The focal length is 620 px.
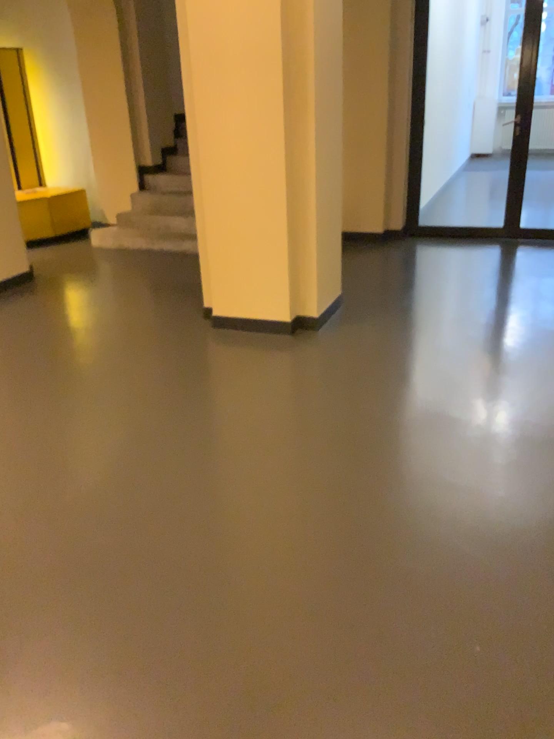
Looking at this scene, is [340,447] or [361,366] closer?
[340,447]

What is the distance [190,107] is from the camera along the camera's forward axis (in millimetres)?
3537

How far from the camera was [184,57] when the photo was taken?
3436 millimetres

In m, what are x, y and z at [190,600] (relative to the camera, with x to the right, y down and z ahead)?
(-0.25, 0.71, 1.85)

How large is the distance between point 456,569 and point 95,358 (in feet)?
8.04

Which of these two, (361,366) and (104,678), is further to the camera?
(361,366)

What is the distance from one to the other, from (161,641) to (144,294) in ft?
11.2

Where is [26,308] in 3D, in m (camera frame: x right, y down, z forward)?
(-1.86, -0.39, 4.65)

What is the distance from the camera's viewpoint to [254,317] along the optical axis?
12.9ft

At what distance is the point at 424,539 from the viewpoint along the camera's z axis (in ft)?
6.77

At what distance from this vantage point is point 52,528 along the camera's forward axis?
2191 mm

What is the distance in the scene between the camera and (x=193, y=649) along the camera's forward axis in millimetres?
1682

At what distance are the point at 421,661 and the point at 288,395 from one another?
163 centimetres

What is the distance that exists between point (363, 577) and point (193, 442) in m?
1.08

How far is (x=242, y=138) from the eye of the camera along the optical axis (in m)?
3.50

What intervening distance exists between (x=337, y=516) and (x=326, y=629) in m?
0.51

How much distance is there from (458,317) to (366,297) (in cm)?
74

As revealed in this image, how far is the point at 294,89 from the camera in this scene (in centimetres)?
343

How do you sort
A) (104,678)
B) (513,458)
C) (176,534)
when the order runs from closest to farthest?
(104,678), (176,534), (513,458)

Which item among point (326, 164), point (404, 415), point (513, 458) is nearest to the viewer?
point (513, 458)

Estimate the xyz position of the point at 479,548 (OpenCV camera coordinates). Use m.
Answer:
(0.66, 0.61, 2.02)

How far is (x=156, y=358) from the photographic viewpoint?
3.62 meters

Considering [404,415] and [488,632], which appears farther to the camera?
[404,415]
